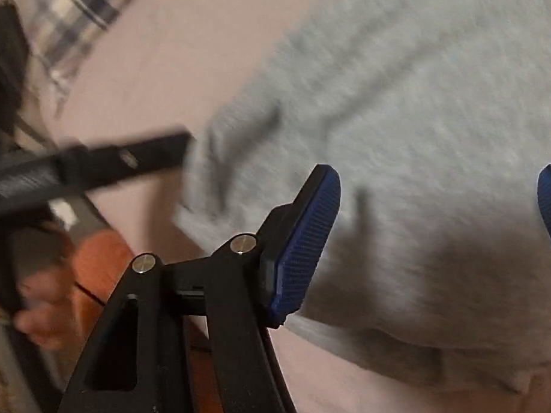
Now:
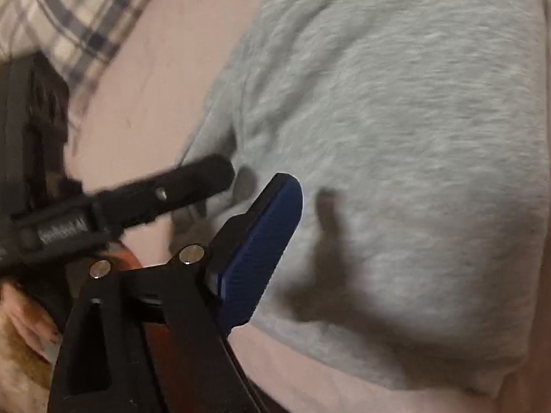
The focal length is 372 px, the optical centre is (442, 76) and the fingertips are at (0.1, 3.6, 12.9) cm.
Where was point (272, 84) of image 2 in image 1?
[334, 86]
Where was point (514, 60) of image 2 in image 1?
out of view
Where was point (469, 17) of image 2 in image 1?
[535, 49]
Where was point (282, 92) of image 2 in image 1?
[345, 96]
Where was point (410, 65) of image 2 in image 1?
[481, 85]
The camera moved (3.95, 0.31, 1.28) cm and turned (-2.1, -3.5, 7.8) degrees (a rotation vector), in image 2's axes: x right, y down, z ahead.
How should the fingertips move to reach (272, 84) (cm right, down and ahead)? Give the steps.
Match in image 1: (334, 86)
Lens distortion: too large to triangulate
Depth ≈ 16.9 cm
Right of the camera ≈ -8.4 cm
Down from the camera ≈ 0.4 cm
Offset = (right, down, depth) − fingertips = (-8.4, 0.4, 16.9) − (0.1, 3.6, 12.9) = (-8.5, -3.2, 4.0) cm
Between the fingers? no
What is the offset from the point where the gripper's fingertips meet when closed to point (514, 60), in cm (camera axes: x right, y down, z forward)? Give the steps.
Match in image 1: out of view, so can't triangulate
Depth ≈ 15.1 cm
Right of the camera = (x − centre x) × depth ÷ focal length = (514 − 442) × 15.1 ÷ 372 = 2.9 cm
Down from the camera = (y − centre y) × depth ÷ focal length = (60 − 76) × 15.1 ÷ 372 = -0.6 cm
Offset = (right, down, depth) − fingertips = (2.9, -0.6, 15.1) − (0.1, 3.6, 12.9) = (2.8, -4.2, 2.2) cm
Between the fingers? no
